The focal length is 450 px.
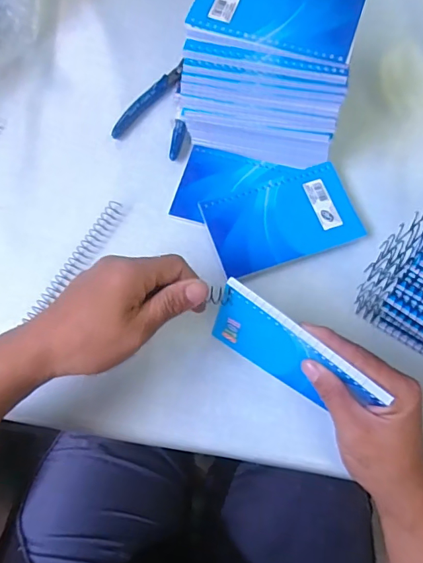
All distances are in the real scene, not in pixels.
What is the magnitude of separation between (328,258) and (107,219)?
204mm

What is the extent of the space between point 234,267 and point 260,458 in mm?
156

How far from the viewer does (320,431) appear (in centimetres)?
34.3

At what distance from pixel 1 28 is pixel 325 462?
0.52 metres

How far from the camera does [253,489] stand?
0.48m

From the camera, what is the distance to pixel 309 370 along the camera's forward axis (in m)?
0.31

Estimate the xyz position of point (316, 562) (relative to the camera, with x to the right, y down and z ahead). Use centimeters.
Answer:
(9.9, 26.6, 41.7)

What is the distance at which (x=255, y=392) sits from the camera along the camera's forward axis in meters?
0.36

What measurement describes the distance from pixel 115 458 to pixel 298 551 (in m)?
0.21

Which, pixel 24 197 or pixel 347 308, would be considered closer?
pixel 347 308

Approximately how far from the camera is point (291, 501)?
0.45 meters

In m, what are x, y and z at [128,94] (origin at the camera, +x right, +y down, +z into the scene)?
(-0.087, -0.197, 0.471)

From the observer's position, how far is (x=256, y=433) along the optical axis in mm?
350

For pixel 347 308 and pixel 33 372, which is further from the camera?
pixel 347 308

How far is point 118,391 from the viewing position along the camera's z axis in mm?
356

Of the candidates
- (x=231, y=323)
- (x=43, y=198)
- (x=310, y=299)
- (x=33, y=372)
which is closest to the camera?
(x=33, y=372)

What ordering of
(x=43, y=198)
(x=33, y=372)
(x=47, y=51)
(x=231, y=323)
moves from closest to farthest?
(x=33, y=372) < (x=231, y=323) < (x=43, y=198) < (x=47, y=51)

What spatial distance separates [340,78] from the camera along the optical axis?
0.35 metres

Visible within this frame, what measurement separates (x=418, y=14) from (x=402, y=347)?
1.303ft

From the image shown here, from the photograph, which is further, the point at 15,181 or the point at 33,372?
the point at 15,181

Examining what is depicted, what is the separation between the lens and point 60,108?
1.508 feet

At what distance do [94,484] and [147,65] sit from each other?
0.45 metres

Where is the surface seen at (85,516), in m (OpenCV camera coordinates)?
(-0.127, 0.237, 0.445)
